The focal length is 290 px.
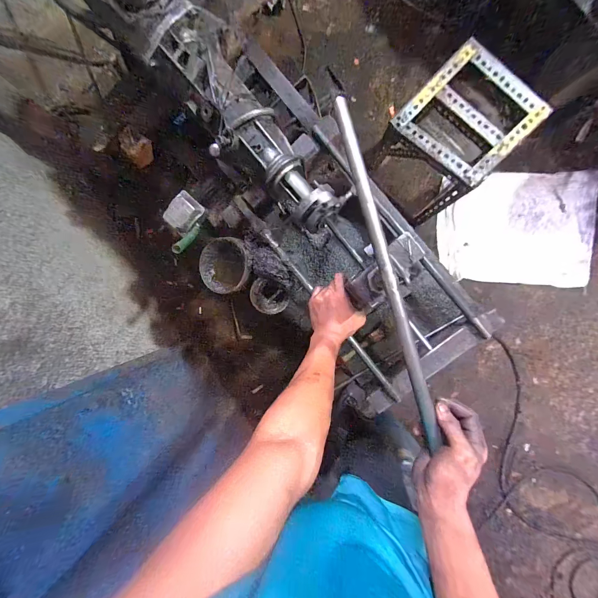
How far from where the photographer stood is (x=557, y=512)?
1.205m

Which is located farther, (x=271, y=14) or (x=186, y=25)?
(x=271, y=14)

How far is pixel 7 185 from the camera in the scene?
97.5cm

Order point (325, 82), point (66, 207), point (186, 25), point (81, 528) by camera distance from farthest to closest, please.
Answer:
point (66, 207)
point (325, 82)
point (81, 528)
point (186, 25)

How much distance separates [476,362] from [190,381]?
1.190 m

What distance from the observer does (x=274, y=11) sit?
3.891ft

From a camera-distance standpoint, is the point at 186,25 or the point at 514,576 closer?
the point at 186,25

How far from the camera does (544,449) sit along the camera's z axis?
1.192m

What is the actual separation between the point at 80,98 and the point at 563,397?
251.6 cm

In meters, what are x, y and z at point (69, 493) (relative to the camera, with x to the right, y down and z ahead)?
(-0.488, 0.415, 0.610)

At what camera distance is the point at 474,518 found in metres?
1.283

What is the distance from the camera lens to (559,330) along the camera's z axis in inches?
45.25

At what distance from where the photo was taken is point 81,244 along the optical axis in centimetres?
110.5

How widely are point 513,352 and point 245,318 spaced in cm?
116.6

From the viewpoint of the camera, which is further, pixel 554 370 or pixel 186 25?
pixel 554 370

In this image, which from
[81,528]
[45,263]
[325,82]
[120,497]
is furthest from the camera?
[325,82]

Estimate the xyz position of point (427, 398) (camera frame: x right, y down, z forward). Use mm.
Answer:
(162, 125, 360)

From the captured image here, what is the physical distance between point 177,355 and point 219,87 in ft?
3.043

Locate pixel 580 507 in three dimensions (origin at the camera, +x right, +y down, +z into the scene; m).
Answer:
(1.168, 0.868, 1.191)

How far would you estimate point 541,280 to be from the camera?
45.24 inches

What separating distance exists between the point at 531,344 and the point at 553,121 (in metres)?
0.838

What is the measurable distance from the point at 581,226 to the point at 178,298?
173.0cm

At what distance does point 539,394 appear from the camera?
1185mm
